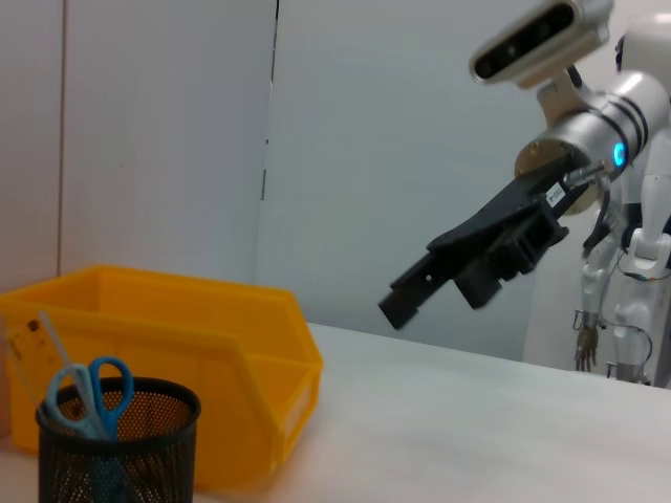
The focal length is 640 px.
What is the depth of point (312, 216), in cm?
90.7
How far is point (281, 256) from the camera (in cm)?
92.3
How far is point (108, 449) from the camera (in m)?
0.30
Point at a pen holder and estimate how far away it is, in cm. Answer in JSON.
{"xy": [116, 452], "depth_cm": 30.1}
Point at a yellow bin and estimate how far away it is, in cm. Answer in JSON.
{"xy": [190, 335], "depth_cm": 42.1}
